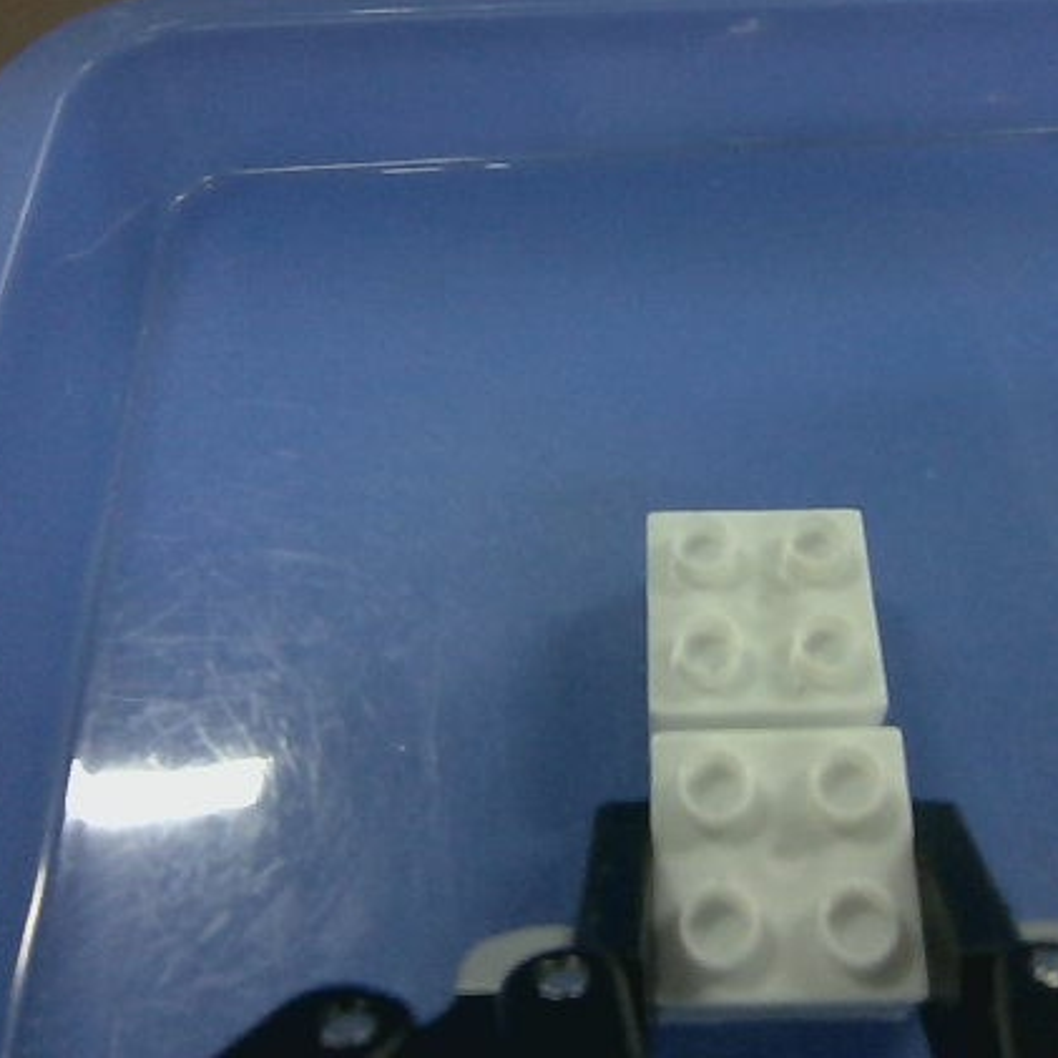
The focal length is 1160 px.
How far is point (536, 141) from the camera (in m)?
0.245
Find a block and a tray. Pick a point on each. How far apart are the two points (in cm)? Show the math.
Block: pixel (762, 611), depth ~ 15.9 cm
Tray: pixel (338, 302), depth ~ 22.1 cm
Gap across the image ~ 9.2 cm
Depth gap = 22.1 - 15.9 = 6.2 cm
Straight-line distance = sqrt(gap across the image**2 + depth gap**2) = sqrt(9.2**2 + 6.2**2) = 11.1 cm
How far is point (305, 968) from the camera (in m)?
0.150
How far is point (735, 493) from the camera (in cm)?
19.8
